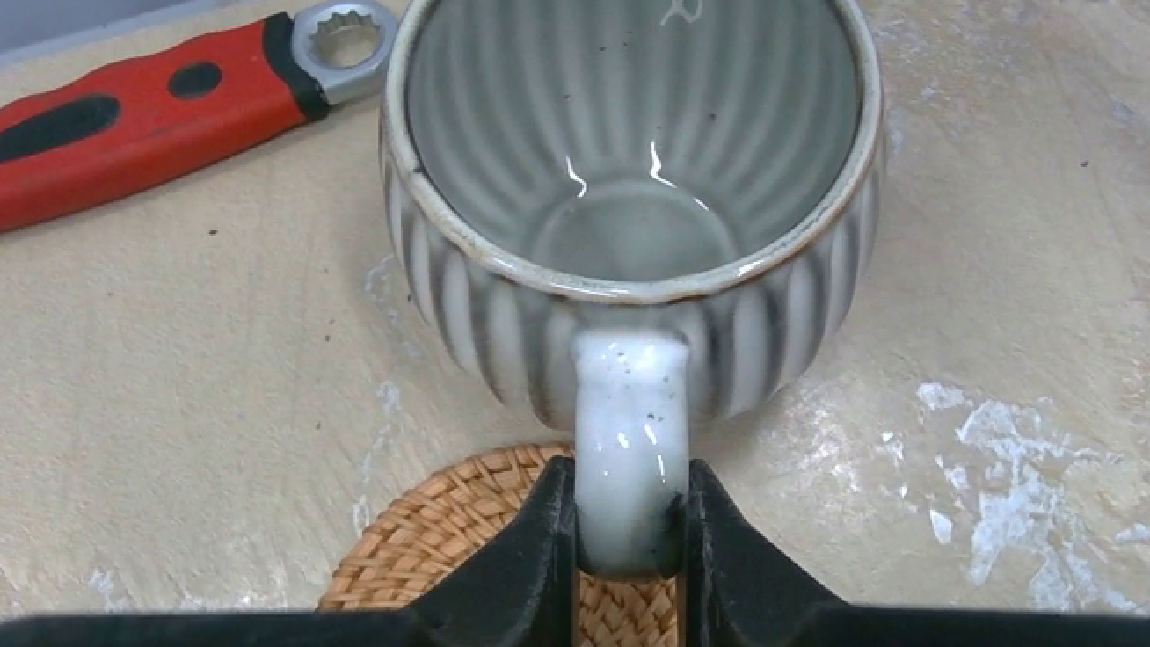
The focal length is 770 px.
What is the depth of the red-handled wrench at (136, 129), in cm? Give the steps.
Real size: about 3.5 cm
Edge pixels: (112, 63), (156, 184)
Apparent size = sqrt((156 - 112)^2 + (184 - 63)^2) = 129 px
Distance = focal length * real size / apparent size = 770 * 3.5 / 129 = 20.9 cm
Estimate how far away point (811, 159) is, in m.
0.147
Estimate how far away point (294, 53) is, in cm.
21.0
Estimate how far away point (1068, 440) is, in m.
0.187
